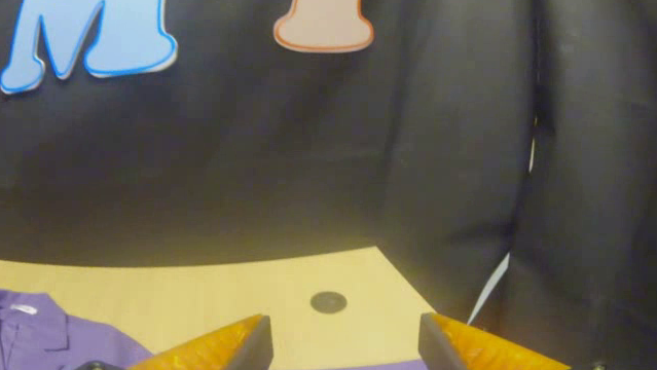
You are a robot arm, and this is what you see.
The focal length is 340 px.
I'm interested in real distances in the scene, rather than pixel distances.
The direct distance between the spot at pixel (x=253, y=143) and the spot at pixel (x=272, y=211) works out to 6 inches.
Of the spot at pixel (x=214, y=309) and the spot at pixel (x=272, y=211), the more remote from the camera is the spot at pixel (x=272, y=211).
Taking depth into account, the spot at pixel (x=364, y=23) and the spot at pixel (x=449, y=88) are 8 inches apart.
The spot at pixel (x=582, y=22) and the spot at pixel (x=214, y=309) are 33 inches apart.
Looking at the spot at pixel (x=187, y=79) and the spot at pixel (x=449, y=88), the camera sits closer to the spot at pixel (x=187, y=79).
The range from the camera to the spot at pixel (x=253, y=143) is 20 inches.
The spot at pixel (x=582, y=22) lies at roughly 16 inches from the camera.
